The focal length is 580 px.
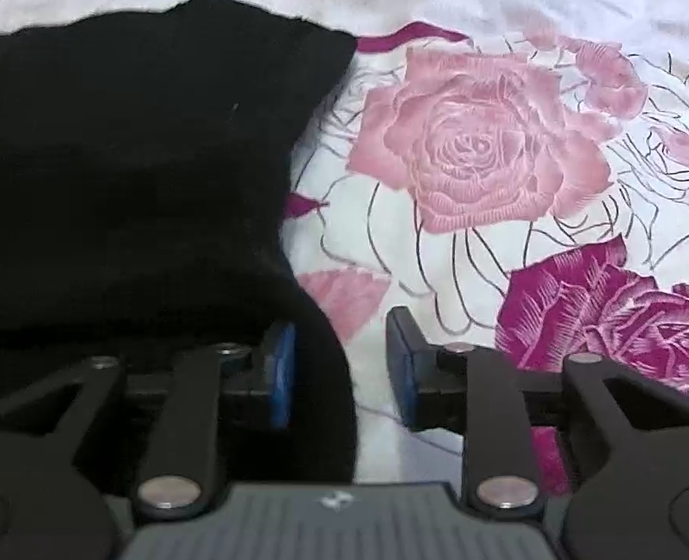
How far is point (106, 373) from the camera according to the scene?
86mm

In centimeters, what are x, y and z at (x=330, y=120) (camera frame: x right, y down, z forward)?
(-0.6, -6.8, 23.9)

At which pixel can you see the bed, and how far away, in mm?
[565, 19], 297 mm

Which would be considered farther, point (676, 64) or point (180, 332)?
point (676, 64)

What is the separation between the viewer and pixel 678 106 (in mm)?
265

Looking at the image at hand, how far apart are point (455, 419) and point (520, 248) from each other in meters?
0.105

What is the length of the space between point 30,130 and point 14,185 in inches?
3.14

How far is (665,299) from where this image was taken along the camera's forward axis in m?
0.174

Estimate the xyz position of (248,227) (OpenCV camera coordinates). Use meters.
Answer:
(-0.028, -0.015, 0.169)

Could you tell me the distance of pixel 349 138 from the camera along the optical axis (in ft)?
0.756

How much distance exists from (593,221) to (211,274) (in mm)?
136

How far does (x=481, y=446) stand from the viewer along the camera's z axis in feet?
0.231

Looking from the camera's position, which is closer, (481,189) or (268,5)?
(481,189)

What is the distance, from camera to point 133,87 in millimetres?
250

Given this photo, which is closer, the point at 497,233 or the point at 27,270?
the point at 27,270

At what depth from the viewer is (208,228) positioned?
0.537 ft

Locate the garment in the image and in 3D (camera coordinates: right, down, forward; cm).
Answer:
[21,175], at (-10.4, -3.0, 16.4)

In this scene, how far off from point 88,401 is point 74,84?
0.760 feet

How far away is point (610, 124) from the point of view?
0.241 metres
